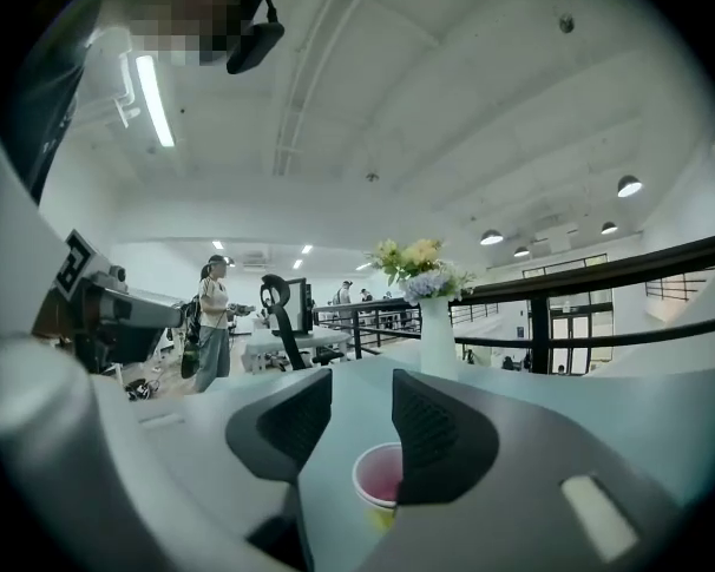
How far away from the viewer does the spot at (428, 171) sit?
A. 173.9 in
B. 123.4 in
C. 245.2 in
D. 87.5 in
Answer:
B
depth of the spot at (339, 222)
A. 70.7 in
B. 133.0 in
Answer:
B
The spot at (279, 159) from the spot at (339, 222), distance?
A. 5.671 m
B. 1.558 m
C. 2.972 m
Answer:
B
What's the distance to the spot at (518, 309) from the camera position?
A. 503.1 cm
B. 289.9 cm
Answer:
A
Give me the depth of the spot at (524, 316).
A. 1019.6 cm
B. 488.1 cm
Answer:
B
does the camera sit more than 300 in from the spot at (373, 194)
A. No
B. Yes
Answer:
A
